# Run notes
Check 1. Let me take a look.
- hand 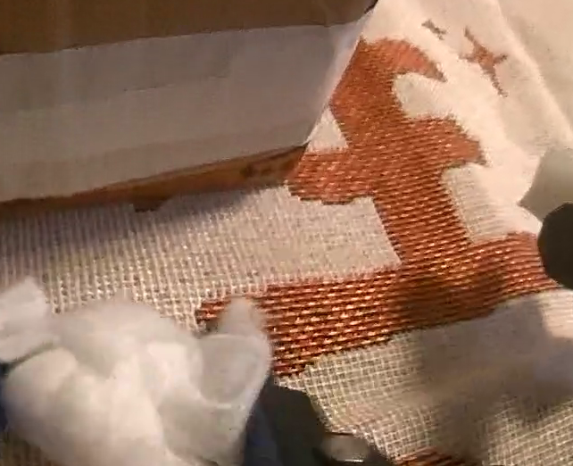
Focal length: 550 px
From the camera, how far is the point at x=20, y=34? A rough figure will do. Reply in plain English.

I'd say 8 cm.

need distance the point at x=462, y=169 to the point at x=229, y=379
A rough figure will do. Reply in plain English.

~13 cm

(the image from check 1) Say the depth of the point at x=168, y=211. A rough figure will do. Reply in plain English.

Its depth is about 15 cm.

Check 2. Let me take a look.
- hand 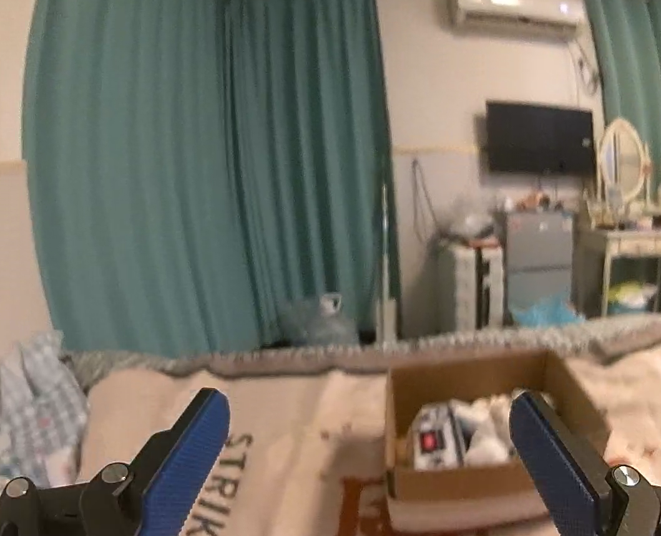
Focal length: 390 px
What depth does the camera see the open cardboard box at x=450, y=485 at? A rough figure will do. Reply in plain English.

The camera is 28 cm from the open cardboard box at x=450, y=485.

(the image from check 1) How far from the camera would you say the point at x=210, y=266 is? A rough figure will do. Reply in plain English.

The depth is 14 cm.

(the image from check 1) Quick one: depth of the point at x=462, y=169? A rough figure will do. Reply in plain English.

The point at x=462, y=169 sits about 19 cm away.

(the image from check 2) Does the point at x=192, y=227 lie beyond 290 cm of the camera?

No.

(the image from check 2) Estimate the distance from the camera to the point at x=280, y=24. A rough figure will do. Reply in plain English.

About 209 cm from the camera.

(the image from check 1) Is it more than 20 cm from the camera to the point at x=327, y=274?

No.

